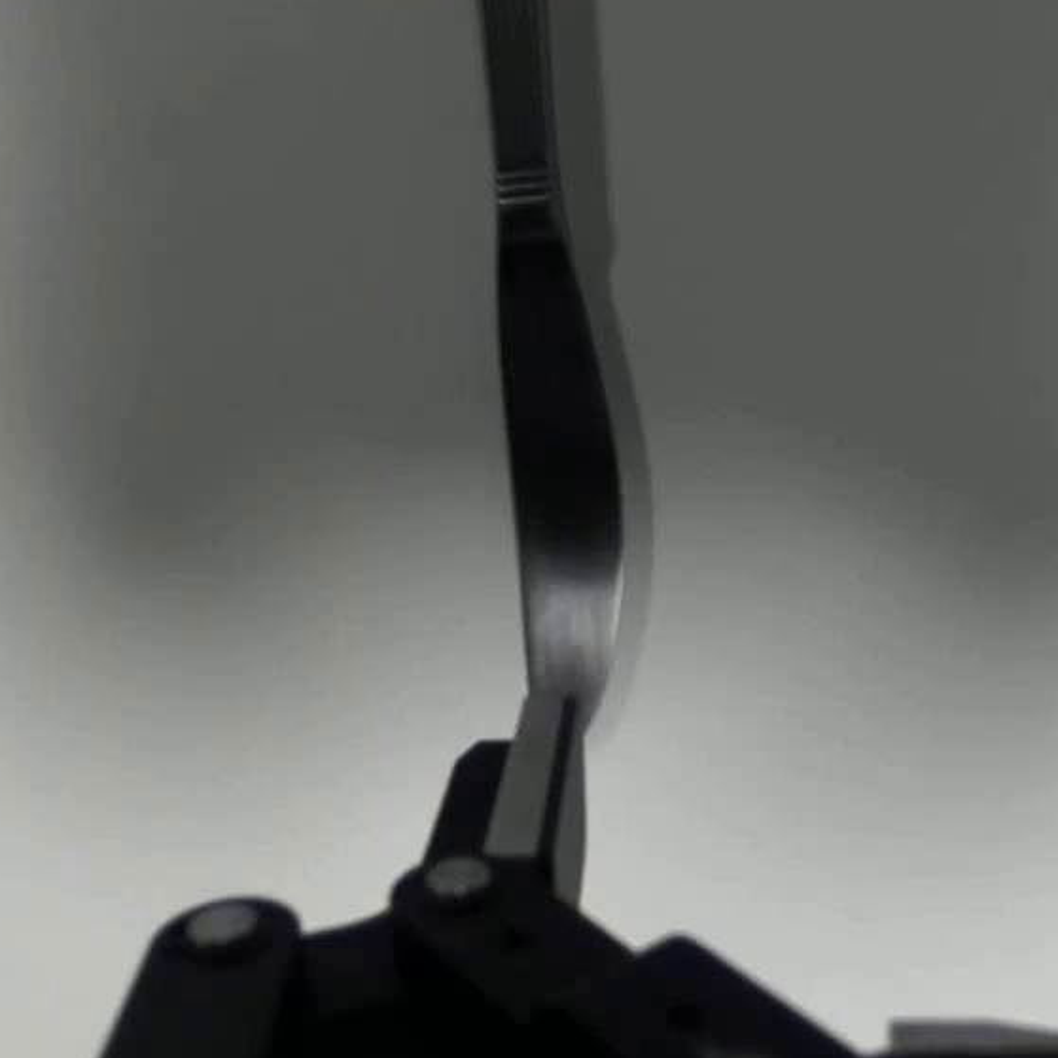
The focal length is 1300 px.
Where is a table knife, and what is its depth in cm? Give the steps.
Pixel: (559, 432)
Opposite edges: (500, 326), (612, 316)
Span in the image = √((612 − 500)² + (326 − 316)²) = 112 px
True span ≈ 1.9 cm
Distance = focal length × true span ÷ span in the image = 1300 × 1.9 ÷ 112 = 22.1 cm
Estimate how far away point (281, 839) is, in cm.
26.3
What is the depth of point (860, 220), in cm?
21.7
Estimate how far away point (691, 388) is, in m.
0.228
